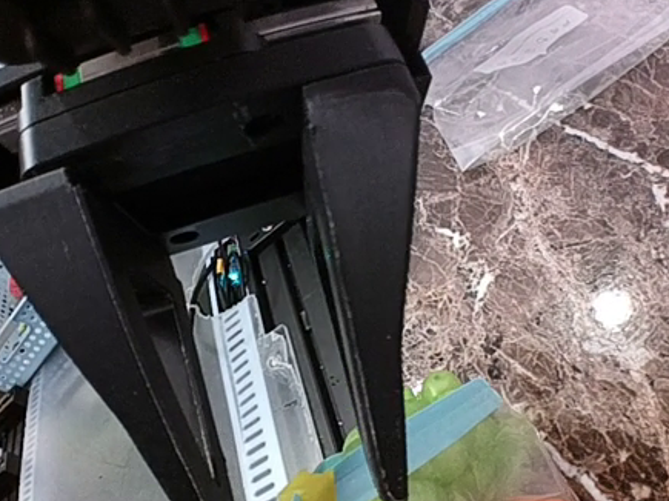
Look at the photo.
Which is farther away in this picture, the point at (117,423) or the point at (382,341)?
The point at (117,423)

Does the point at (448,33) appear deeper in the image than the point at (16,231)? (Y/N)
Y

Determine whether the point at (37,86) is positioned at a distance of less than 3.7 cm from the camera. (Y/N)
N

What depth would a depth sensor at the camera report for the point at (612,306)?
25.8 cm

